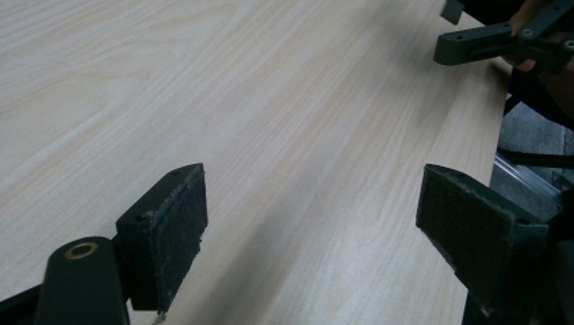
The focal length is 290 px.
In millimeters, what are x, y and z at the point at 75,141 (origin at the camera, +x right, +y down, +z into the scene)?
(-108, -11, 148)

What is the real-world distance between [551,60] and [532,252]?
6.84 inches

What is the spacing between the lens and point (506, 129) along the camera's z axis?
1291mm

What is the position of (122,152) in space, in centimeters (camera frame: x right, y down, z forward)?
(-8.6, -0.5, 15.3)

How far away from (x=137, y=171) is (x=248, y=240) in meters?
0.067

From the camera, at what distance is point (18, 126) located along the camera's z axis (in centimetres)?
14.4

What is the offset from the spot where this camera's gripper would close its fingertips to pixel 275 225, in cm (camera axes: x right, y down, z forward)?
(-1.6, 2.6, 4.4)

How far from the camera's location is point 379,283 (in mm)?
158

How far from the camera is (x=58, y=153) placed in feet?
0.470

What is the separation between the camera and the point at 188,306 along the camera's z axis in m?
0.129

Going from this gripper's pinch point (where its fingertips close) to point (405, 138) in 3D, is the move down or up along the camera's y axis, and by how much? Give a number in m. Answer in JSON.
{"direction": "up", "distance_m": 0.025}

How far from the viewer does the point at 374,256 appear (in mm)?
164

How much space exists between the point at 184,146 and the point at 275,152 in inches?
2.05

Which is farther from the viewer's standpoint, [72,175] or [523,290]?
[72,175]

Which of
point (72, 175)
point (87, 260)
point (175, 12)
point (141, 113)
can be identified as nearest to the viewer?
point (87, 260)

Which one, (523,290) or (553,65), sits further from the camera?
(553,65)

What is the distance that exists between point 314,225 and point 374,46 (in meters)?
0.176

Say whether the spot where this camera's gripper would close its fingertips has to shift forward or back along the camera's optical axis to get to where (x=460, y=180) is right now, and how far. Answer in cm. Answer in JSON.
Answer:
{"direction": "back", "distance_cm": 3.3}

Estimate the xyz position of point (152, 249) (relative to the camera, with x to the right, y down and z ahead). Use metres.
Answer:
(-0.030, 0.019, 0.065)

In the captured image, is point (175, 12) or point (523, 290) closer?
point (523, 290)

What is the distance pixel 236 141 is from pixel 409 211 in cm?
11.6

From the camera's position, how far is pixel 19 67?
15.9 centimetres

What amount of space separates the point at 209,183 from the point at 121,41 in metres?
0.112

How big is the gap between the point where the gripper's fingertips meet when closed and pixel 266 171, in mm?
61

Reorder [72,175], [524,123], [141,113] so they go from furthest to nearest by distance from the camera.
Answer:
1. [524,123]
2. [141,113]
3. [72,175]

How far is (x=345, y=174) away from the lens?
18.5cm

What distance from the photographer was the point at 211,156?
0.543ft
